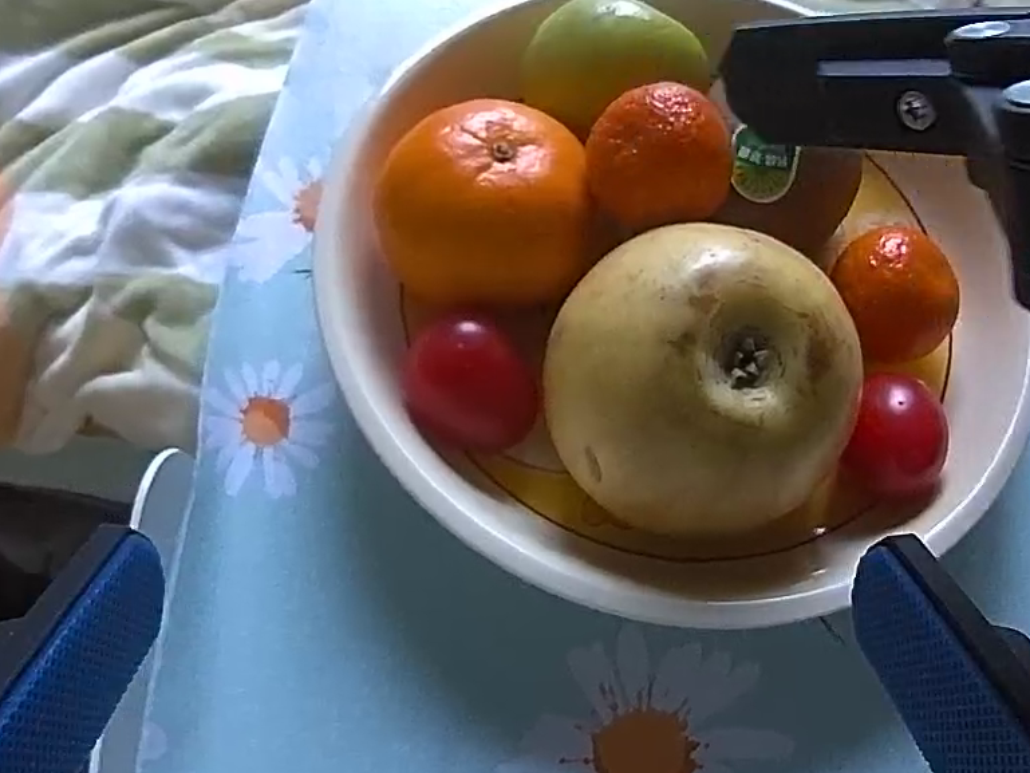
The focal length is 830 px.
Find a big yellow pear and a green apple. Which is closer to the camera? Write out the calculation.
Big yellow pear: pixel (703, 377), depth ≈ 15.4 cm
Green apple: pixel (611, 50), depth ≈ 21.6 cm
Comparison: 15.4 < 21.6
Closer: big yellow pear
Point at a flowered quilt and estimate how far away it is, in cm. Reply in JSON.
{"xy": [89, 43], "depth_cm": 55.2}
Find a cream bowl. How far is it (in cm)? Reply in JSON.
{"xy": [999, 418], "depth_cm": 18.4}
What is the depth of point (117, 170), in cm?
49.9
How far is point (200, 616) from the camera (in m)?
0.186
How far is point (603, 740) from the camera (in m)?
0.176
